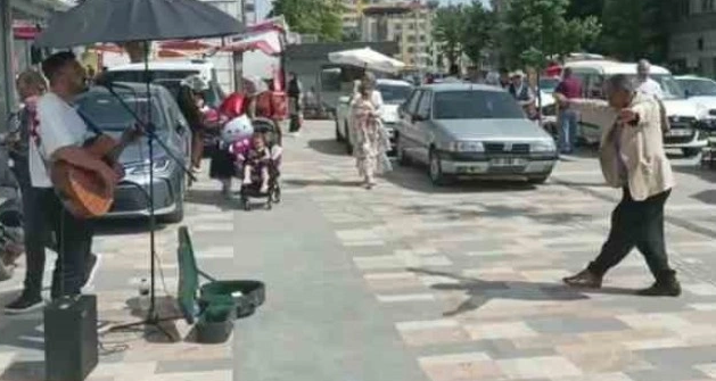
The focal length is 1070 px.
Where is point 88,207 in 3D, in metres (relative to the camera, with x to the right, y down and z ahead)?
(-1.58, 0.10, 6.25)

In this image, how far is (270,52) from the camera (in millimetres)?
29375

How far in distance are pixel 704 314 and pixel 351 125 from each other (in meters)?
9.58

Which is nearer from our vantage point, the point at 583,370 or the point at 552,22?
the point at 583,370

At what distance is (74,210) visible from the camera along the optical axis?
6315mm

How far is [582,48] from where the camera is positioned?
58487mm

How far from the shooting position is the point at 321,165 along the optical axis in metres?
18.8

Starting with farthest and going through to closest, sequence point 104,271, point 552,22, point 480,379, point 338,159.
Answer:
point 552,22 → point 338,159 → point 104,271 → point 480,379

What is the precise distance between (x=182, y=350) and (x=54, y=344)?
88cm

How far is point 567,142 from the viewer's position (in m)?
20.2

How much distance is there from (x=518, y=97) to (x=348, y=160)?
3.93 m

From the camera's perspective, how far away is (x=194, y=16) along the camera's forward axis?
687 centimetres

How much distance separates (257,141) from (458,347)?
6887 millimetres

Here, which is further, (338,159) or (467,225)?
(338,159)

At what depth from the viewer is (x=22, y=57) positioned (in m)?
26.0

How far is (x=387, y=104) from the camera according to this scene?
74.1 ft

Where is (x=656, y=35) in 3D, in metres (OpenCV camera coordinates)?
(18.37, -9.54, 65.20)

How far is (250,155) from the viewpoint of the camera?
12.9 m

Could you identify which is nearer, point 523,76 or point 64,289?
point 64,289

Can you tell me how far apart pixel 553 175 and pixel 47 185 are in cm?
1079

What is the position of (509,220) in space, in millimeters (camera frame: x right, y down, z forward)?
(1691, 331, 11873)

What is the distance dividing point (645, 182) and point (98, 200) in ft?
12.6

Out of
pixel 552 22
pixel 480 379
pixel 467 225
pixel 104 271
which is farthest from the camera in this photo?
pixel 552 22
